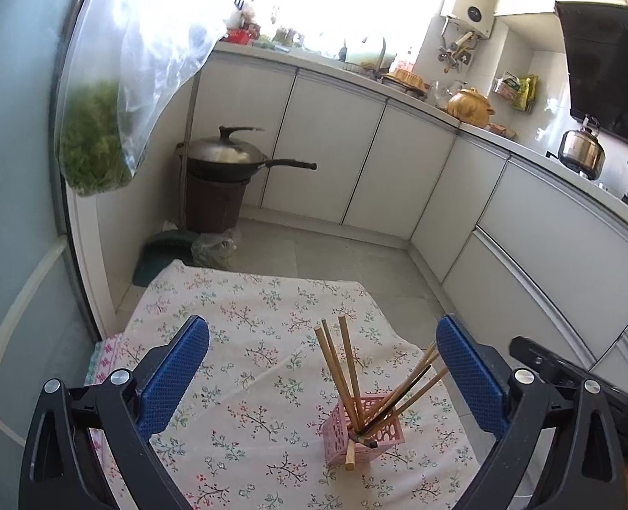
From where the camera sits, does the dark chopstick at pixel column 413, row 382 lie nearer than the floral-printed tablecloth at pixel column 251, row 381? yes
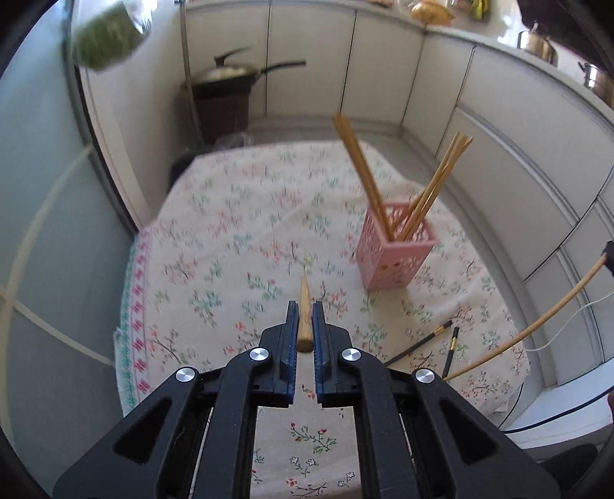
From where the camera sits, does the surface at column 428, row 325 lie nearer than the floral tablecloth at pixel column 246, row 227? yes
